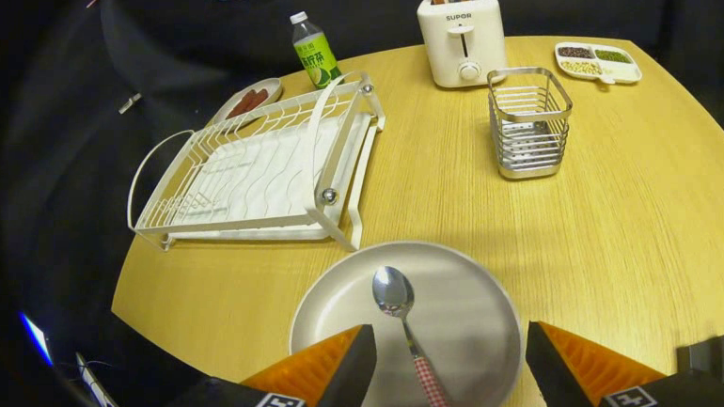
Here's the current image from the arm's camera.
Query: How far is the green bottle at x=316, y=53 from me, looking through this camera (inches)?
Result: ~19.9 inches
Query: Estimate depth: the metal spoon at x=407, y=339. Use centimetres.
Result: ~23.3 centimetres
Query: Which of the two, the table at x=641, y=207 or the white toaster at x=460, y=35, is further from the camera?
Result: The white toaster
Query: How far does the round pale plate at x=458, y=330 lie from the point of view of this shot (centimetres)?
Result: ~22.1 centimetres
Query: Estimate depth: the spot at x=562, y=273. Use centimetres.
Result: ~21.8 centimetres
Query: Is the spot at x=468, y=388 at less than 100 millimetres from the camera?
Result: No
